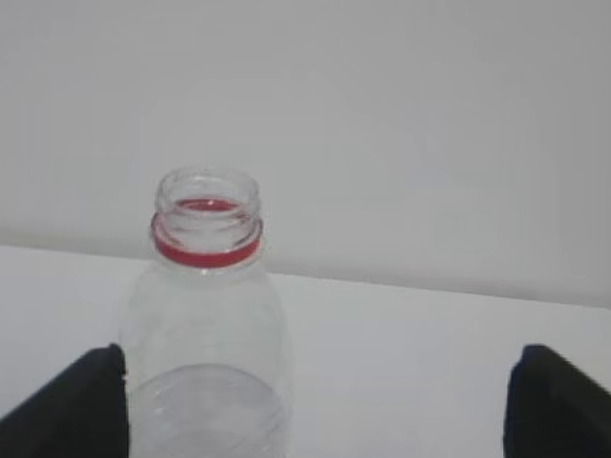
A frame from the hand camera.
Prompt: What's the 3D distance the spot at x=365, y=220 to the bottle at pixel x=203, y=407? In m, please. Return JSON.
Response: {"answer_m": 0.319}

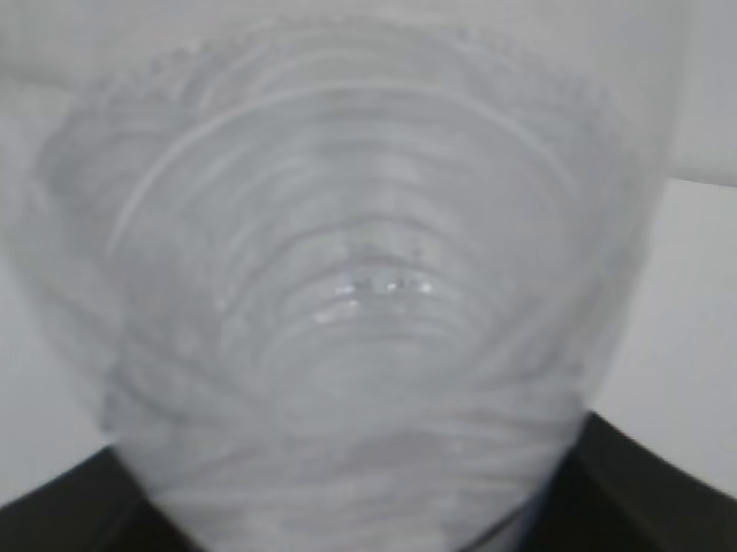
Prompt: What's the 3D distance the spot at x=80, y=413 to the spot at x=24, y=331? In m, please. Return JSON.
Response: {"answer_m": 0.068}

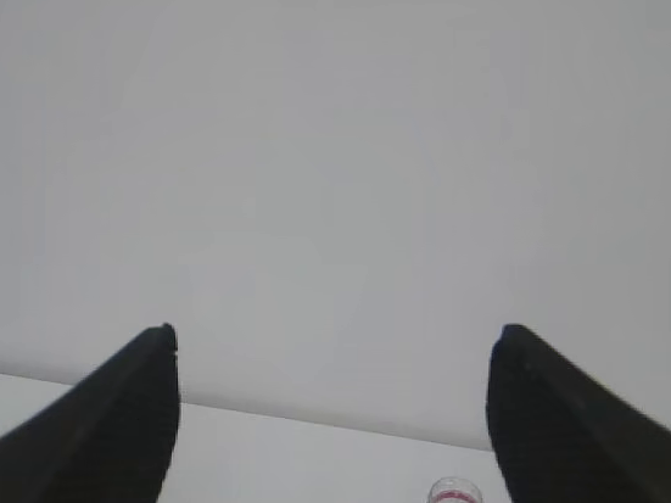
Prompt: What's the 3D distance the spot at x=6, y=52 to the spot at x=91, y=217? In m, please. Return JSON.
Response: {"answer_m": 0.184}

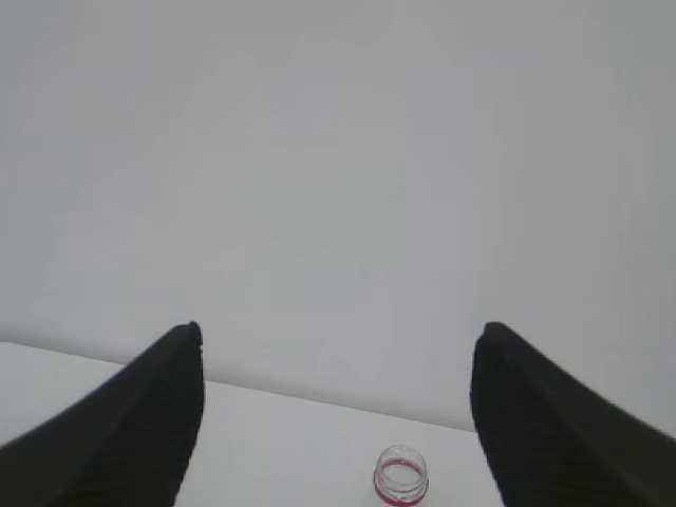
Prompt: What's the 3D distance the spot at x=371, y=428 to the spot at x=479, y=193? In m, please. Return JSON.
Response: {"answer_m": 0.299}

